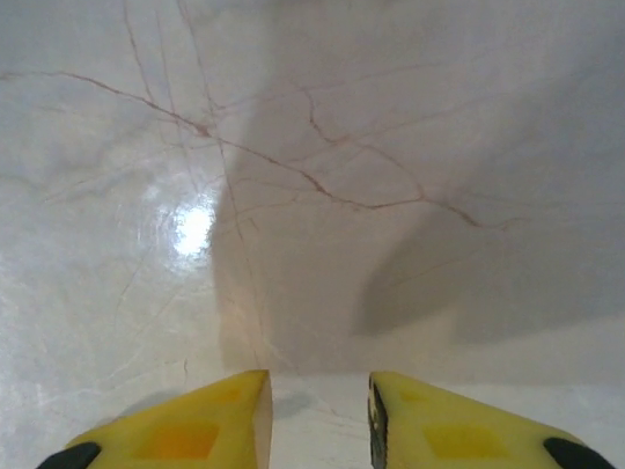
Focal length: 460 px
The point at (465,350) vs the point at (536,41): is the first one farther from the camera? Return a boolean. true
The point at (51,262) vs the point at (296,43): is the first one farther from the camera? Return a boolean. true
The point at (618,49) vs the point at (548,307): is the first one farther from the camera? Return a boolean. false
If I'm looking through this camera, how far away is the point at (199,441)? approx. 7 cm
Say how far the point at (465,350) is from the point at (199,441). approx. 6 cm
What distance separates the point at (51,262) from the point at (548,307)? approx. 10 cm
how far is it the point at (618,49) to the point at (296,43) approx. 5 cm
